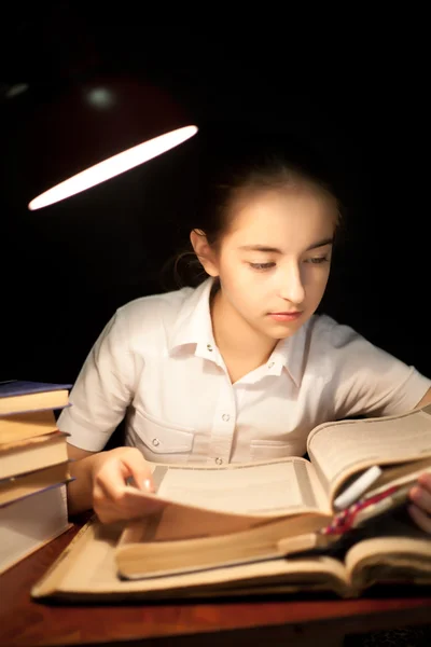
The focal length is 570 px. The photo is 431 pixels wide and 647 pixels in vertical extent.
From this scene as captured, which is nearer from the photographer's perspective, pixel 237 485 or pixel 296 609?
pixel 296 609

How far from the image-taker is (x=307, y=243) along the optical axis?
2.88ft

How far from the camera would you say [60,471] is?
81cm

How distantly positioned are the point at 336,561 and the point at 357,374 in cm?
47

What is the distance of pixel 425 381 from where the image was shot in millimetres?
1040

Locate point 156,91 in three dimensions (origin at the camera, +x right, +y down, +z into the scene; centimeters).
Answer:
(-8, -31, 75)

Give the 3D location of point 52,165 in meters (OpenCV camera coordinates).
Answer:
(-0.20, -0.19, 0.69)

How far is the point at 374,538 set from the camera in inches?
25.4

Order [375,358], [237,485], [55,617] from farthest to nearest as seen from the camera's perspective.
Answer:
[375,358] → [237,485] → [55,617]

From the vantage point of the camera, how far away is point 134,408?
110 cm

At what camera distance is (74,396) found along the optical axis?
1.03 meters

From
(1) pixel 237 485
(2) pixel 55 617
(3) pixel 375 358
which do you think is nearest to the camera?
(2) pixel 55 617

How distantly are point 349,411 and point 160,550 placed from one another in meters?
0.57

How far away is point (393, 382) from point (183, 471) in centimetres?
43

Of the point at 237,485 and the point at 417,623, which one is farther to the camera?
the point at 237,485

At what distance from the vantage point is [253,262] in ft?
2.92

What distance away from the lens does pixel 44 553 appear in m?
0.78

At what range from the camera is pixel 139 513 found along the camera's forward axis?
0.71m

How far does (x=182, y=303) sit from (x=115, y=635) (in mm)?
647

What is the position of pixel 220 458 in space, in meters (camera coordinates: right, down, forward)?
(0.01, 0.24, 1.03)

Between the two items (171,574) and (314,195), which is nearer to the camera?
(171,574)

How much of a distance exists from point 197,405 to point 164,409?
0.21 feet

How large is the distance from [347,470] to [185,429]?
1.41ft
